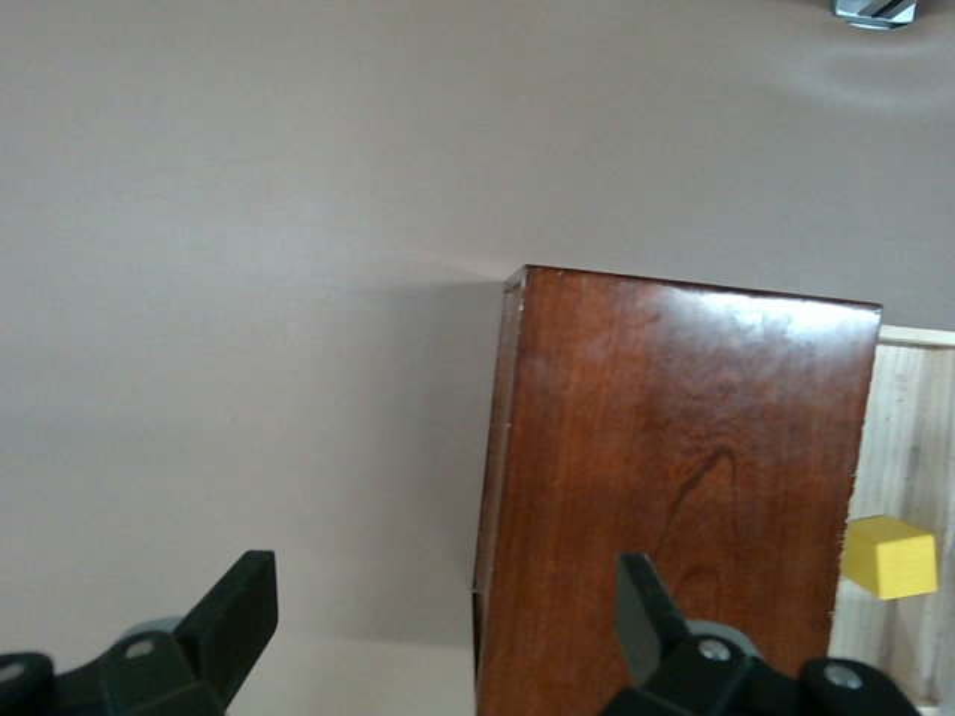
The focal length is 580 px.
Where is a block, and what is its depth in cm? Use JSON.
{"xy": [891, 555], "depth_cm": 46.5}
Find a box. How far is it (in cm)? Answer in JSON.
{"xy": [681, 479], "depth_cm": 41.3}
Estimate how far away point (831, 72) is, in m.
0.599
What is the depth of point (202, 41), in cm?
58.0
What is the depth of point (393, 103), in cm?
59.0
